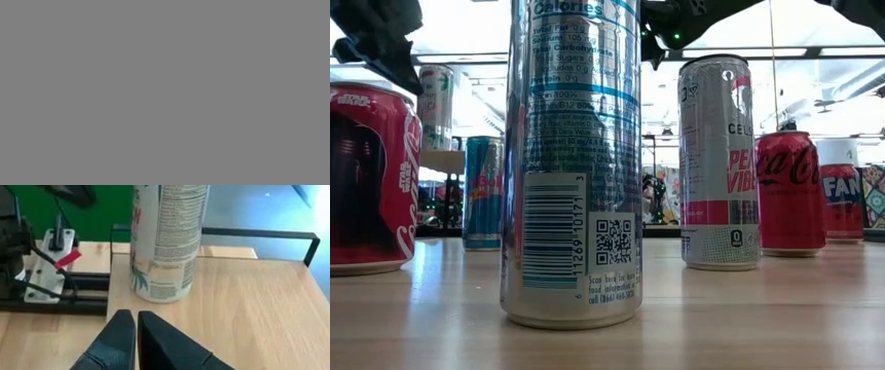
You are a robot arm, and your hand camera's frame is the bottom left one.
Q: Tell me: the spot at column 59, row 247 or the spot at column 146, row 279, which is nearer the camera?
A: the spot at column 146, row 279
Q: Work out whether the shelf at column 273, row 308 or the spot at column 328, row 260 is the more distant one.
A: the spot at column 328, row 260
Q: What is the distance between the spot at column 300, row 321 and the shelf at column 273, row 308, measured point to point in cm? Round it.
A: 2 cm
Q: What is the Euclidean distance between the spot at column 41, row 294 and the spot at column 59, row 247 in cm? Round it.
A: 11 cm
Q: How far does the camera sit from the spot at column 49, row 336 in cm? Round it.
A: 46 cm
